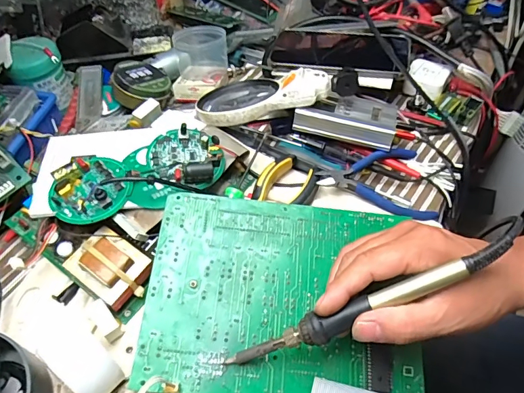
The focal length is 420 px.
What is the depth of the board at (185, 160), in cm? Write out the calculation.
Edge pixels: (146, 157), (225, 157)
Physical span across the line of sight ≈ 7.3 cm
Span in pixels = 225 − 146 = 79 px
Depth = focal length × physical span / span in pixels = 420 × 7.3 / 79 = 38.8 cm
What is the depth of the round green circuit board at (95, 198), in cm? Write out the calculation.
Edge pixels: (49, 190), (132, 190)
Physical span across the line of sight ≈ 7.3 cm
Span in pixels = 132 − 49 = 83 px
Depth = focal length × physical span / span in pixels = 420 × 7.3 / 83 = 36.9 cm
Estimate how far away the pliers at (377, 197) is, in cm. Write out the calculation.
Edge pixels: (317, 173), (438, 217)
Physical span across the line of sight ≈ 13.0 cm
Span in pixels = √((438 − 317)² + (217 − 173)²) = 129 px
Depth = focal length × physical span / span in pixels = 420 × 13.0 / 129 = 42.3 cm
